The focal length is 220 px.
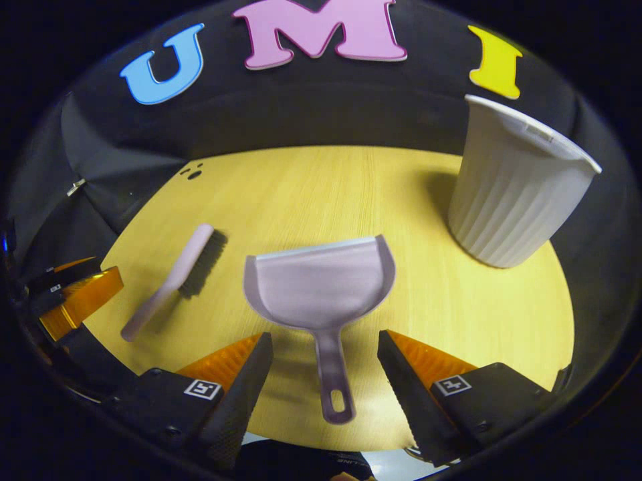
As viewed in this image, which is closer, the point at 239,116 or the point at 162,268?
the point at 162,268

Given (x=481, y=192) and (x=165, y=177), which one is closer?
(x=481, y=192)

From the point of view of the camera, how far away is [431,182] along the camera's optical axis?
42.7 centimetres

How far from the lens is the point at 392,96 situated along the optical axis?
389 mm

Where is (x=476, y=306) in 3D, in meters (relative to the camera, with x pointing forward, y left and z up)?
(0.233, -0.222, -0.106)

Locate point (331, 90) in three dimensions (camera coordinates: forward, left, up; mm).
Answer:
(401, -24, 417)

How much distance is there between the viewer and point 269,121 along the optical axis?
1.676 ft

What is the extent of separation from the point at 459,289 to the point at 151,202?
2.559 ft

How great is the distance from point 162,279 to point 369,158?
0.577 metres

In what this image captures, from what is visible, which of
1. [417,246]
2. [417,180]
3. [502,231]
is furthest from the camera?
[417,180]

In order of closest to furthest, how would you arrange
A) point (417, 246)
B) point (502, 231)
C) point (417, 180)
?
1. point (502, 231)
2. point (417, 246)
3. point (417, 180)

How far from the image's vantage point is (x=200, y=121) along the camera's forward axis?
1.632ft

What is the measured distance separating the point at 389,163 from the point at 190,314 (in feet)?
1.849

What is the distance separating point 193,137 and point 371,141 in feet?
1.894

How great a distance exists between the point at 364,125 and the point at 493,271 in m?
0.492

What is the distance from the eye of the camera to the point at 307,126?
516 millimetres

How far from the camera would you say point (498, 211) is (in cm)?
19.6

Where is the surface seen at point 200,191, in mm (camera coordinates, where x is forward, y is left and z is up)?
(507, 330, 155)

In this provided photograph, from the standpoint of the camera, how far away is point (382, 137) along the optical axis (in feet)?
1.701

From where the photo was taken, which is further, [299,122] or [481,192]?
[299,122]

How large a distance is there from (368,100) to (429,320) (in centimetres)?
54.2

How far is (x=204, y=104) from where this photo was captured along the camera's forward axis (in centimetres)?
44.1

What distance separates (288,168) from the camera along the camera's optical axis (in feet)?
1.709
